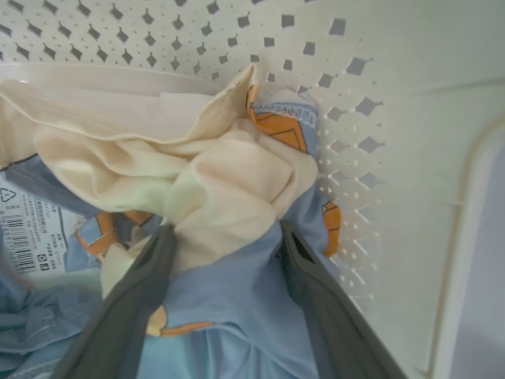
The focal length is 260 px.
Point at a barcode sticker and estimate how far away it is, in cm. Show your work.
Pixel: (30, 232)
Endpoints: (12, 262), (41, 200)
Size in the image = sqrt((41 - 12)^2 + (262 - 200)^2) = 68 px
Physical size: about 3.8 cm
Depth = focal length * physical size / size in the image = 260 * 3.8 / 68 = 14.5 cm
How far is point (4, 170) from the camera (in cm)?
13.1
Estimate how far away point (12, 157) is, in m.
0.133
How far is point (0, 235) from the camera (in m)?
0.136
